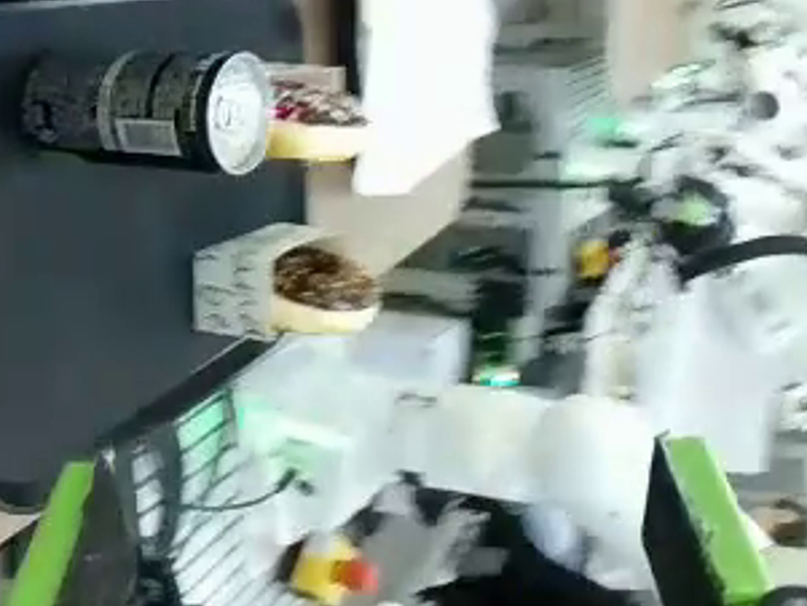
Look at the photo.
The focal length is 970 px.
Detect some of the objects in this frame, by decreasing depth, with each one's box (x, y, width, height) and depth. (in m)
donut: [271, 244, 110, 91]; 0.592 m
small paper box: [193, 223, 129, 118]; 0.580 m
donut: [268, 80, 102, 84]; 0.544 m
black soda can: [21, 51, 252, 123]; 0.418 m

